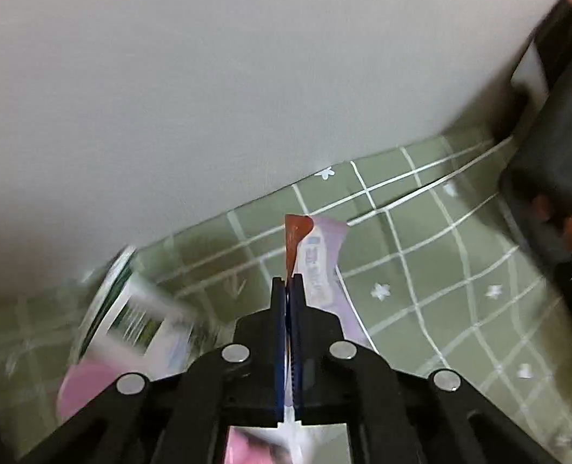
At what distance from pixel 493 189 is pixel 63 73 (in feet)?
1.020

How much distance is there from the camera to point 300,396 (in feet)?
0.236

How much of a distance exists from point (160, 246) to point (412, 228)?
7.00 inches

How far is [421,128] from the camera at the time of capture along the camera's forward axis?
247 millimetres

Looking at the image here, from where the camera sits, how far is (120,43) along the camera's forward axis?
0.352 ft

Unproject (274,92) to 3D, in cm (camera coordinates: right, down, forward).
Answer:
(-0.6, -7.3, 16.5)

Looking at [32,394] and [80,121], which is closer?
[80,121]

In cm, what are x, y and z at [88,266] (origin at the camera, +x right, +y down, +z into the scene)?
(-14.3, 2.7, 21.1)

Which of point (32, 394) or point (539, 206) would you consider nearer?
point (32, 394)

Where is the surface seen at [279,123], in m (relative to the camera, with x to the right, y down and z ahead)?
(-0.004, -0.062, 0.184)

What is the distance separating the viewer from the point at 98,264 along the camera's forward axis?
0.214 m

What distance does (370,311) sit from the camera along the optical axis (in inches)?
9.35

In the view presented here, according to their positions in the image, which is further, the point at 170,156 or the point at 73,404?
the point at 170,156

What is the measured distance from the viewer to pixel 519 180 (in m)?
0.209

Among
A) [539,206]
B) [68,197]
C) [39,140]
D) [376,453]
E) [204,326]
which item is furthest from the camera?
[539,206]

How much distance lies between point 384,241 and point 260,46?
154mm

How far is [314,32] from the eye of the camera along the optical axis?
141 millimetres

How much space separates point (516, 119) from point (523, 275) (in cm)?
16.5

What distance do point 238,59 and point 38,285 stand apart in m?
0.216

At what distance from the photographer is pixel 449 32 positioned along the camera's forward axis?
170 millimetres

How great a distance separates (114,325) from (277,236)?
12.2 cm

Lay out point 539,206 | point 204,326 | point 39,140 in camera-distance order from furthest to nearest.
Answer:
point 539,206 > point 204,326 > point 39,140

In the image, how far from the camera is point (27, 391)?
16.4 centimetres
